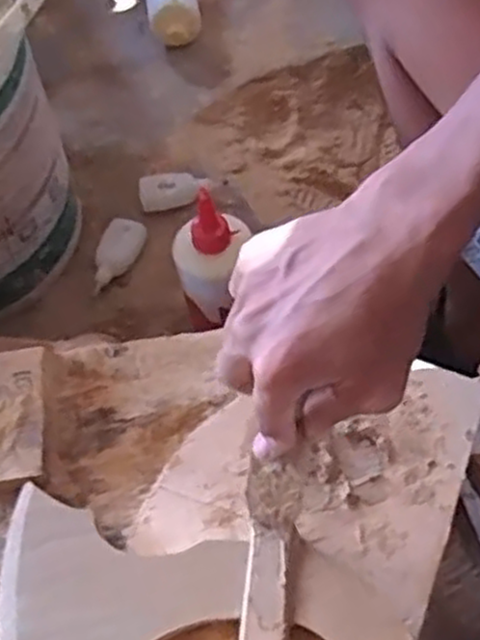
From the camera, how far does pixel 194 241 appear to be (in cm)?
58.7

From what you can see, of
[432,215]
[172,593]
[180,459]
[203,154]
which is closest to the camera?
[432,215]

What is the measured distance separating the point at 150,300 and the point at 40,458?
31.4 cm

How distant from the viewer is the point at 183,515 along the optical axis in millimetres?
486

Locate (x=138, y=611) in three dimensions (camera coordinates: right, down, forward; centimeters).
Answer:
(-5.8, 16.6, 44.8)

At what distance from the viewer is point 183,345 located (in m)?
0.558

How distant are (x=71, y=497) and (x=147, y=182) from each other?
1.414 ft

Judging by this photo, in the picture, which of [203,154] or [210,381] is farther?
[203,154]

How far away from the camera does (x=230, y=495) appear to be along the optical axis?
1.603 feet

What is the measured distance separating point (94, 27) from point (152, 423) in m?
0.673

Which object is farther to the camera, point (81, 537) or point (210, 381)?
point (210, 381)

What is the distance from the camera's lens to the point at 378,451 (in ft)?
1.628

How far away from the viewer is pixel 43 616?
0.453 m

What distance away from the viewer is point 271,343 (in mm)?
362

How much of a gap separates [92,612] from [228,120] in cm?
62.9

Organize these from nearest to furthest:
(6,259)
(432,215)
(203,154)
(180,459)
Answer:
(432,215)
(180,459)
(6,259)
(203,154)

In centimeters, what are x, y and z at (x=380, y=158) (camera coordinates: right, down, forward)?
(17.7, -20.5, 94.8)

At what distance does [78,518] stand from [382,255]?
259 millimetres

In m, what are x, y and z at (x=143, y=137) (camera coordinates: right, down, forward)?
(-0.116, -0.219, 0.900)

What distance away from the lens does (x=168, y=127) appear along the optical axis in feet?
2.971

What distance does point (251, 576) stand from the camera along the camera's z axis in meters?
0.444

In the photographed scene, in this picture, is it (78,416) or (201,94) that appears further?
(201,94)
